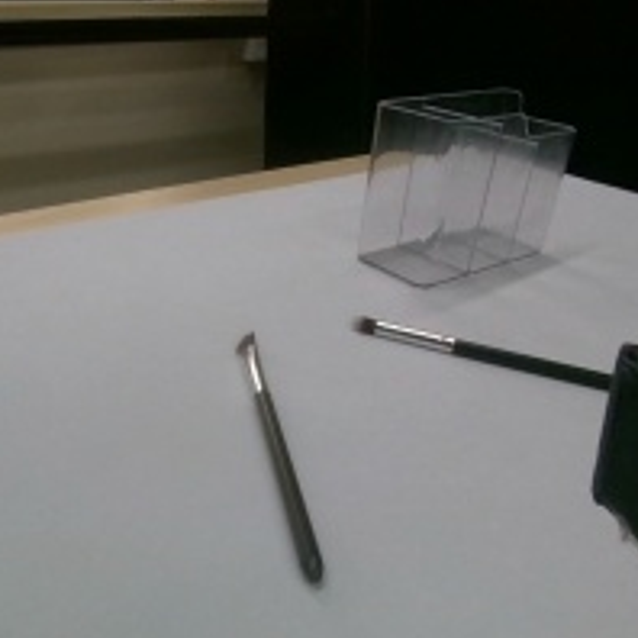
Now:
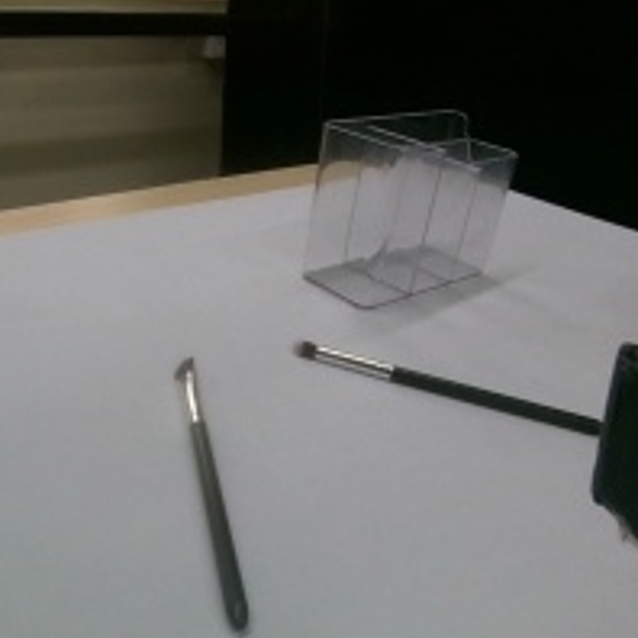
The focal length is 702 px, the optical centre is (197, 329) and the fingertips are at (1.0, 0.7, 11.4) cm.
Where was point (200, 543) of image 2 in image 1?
[269, 503]
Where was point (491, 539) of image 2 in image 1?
[564, 502]
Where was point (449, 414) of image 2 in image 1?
[514, 384]
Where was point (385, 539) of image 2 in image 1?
[456, 501]
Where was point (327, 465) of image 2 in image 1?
[392, 432]
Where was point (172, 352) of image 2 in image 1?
[231, 329]
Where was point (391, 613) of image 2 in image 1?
[466, 570]
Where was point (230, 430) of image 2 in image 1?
[294, 399]
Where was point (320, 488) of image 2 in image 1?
[387, 453]
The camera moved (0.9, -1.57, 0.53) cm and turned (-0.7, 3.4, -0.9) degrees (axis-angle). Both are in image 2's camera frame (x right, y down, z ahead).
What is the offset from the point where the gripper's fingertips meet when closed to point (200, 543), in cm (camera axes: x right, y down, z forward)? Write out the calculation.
In image 1: (269, 503)
Lens distortion: small
Without the rotation = (269, 503) rotated by (0.7, -3.4, 0.9) degrees = (224, 494)
Shift in y = 494 - 543 = -49 px
Pixels from centre = 494 - 329 = 165 px
Depth = (focal length * move down - pixels from centre * move ahead) / shift = (702 * (-1.57) - 165 * 0.53) / (-49) = (-1102.14 - 87.45) / (-49) = -1189.59 / (-49) = 24.3 cm
Right of the camera = (x - centre x) * depth / focal length = (200 - 197) * 24.3 / 702 = 0.1 cm
Down from the camera = (y - centre y) * depth / focal length = (543 - 329) * 24.3 / 702 = 7.4 cm
From the fingertips = (right, down, depth) - fingertips = (0.1, 7.4, 24.3) - (1.0, 0.7, 11.4) = (-0.9, 6.7, 12.9) cm
Between the fingers? no
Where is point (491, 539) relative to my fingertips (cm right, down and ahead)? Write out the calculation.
In image 1: (564, 502)
Lens distortion: small
Without the rotation = (564, 502) rotated by (0.7, -3.4, 0.9) degrees = (509, 493)
Shift in y = 493 - 539 = -46 px
Pixels from centre = 493 - 329 = 164 px
Depth = (focal length * move down - pixels from centre * move ahead) / shift = (702 * (-1.57) - 164 * 0.53) / (-46) = (-1102.14 - 86.92) / (-46) = -1189.06 / (-46) = 25.8 cm
Right of the camera = (x - centre x) * depth / focal length = (491 - 197) * 25.8 / 702 = 10.8 cm
Down from the camera = (y - centre y) * depth / focal length = (539 - 329) * 25.8 / 702 = 7.7 cm
From the fingertips = (right, down, depth) - fingertips = (10.8, 7.7, 25.8) - (1.0, 0.7, 11.4) = (9.8, 7.0, 14.4) cm
Between the fingers? no
